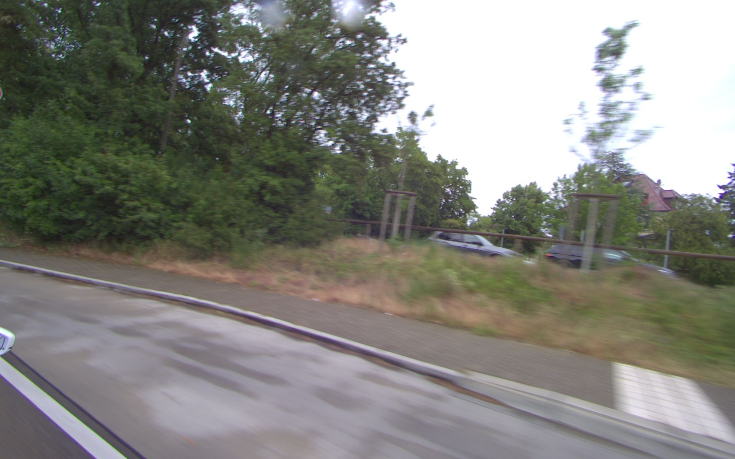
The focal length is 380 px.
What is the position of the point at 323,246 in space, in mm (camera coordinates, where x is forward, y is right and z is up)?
(11751, -1417, -213)

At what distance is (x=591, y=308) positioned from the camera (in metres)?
7.73

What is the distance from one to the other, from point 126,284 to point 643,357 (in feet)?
30.5

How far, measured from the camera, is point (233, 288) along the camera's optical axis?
8.37 m

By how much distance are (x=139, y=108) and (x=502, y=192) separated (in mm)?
52919

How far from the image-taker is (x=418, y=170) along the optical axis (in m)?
32.9

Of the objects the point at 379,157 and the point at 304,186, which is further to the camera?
the point at 379,157

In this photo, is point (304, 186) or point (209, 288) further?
point (304, 186)

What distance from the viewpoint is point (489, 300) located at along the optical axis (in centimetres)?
836

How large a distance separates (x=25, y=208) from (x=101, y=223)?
6.98ft

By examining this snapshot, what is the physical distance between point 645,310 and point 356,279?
6.20m

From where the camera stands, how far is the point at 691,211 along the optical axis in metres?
35.6

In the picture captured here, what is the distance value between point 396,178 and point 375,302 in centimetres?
2864

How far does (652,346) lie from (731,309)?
2199 mm

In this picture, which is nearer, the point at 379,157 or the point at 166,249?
the point at 166,249

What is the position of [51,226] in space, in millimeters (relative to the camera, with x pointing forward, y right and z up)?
(10134, -8523, 339)

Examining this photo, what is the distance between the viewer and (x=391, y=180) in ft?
127

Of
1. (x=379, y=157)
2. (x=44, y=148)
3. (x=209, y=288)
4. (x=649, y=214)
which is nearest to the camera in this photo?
(x=209, y=288)

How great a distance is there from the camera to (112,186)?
33.7ft

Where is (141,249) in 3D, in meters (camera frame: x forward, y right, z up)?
(10.52, -6.34, -0.26)

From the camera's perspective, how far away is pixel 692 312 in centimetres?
734

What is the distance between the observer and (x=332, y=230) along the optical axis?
12.2 metres

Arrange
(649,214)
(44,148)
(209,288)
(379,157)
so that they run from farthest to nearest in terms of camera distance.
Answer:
1. (649,214)
2. (379,157)
3. (44,148)
4. (209,288)
